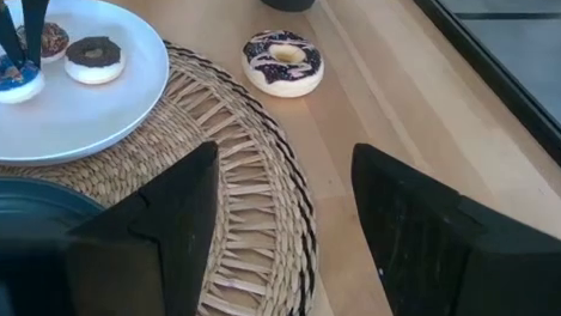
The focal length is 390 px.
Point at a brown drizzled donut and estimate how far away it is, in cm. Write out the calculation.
Pixel: (92, 52)
Edges: (66, 51), (120, 51)
Size in the image = 120 - 66 = 54 px
Actual size ≈ 4.5 cm
Distance = focal length · actual size / size in the image = 390 · 4.5 / 54 = 32.5 cm
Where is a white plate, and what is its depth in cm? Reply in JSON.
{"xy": [44, 132], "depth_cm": 29.8}
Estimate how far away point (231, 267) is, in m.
0.26
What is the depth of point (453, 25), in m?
0.52
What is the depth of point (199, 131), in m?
0.33
